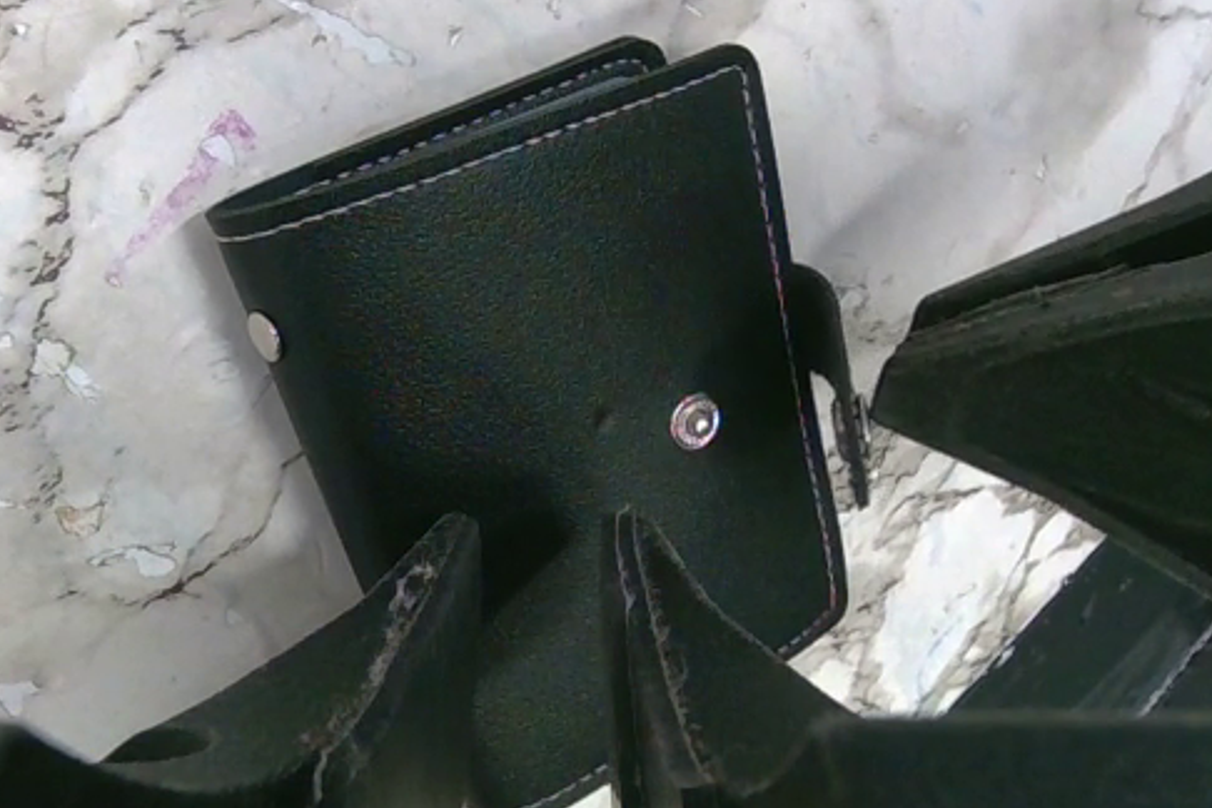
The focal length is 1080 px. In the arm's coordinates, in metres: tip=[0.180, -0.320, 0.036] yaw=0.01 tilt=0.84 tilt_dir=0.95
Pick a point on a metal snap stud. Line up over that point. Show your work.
Metal snap stud: pixel (694, 420)
Where the gripper would land: (520, 523)
Offset right in the picture ≈ 0.028 m
Offset up in the picture ≈ 0.012 m
Picture right, in the arm's axes = (cos(yaw), sin(yaw)) = (cos(0.01), sin(0.01)) = (1.000, 0.010)
Picture up, in the arm's axes = (-sin(yaw), cos(yaw)) = (-0.010, 1.000)
Move = offset right * picture right + offset up * picture up = 0.028 * (1.000, 0.010) + 0.012 * (-0.010, 1.000) = (0.028, 0.012) m
New position = tip + move = (0.180, -0.320) + (0.028, 0.012) = (0.208, -0.308) m
Length of the move = sqrt(0.028^2 + 0.012^2) = 0.030 m
Lined up before the move (within 0.02 m)? 0.030 >= 0.02, so no
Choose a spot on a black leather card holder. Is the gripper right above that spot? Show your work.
Black leather card holder: pixel (532, 303)
Where the gripper would land: (520, 523)
Offset right in the picture ≈ 0.000 m
Offset up in the picture ≈ 0.032 m
Picture right, in the arm's axes = (cos(yaw), sin(yaw)) = (cos(0.01), sin(0.01)) = (1.000, 0.010)
Picture up, in the arm's axes = (-sin(yaw), cos(yaw)) = (-0.010, 1.000)
Move = offset right * picture right + offset up * picture up = 0.000 * (1.000, 0.010) + 0.032 * (-0.010, 1.000) = (0.000, 0.032) m
New position = tip + move = (0.180, -0.320) + (0.000, 0.032) = (0.180, -0.288) m
Length of the move = sqrt(0.000^2 + 0.032^2) = 0.032 m
Lined up (within 0.02 m)? 0.032 >= 0.02, so no
